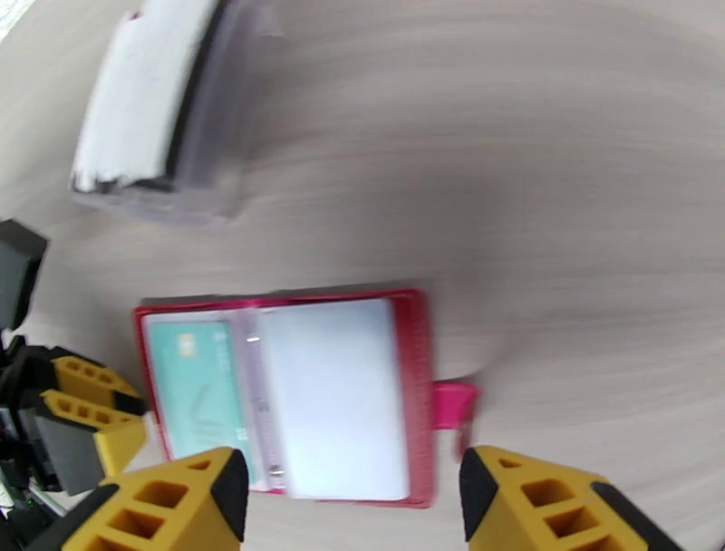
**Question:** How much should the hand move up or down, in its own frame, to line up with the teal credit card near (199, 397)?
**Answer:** down by 50 mm

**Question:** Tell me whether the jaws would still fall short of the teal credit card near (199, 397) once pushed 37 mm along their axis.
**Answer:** yes

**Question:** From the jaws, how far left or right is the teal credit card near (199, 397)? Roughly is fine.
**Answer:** left by 85 mm

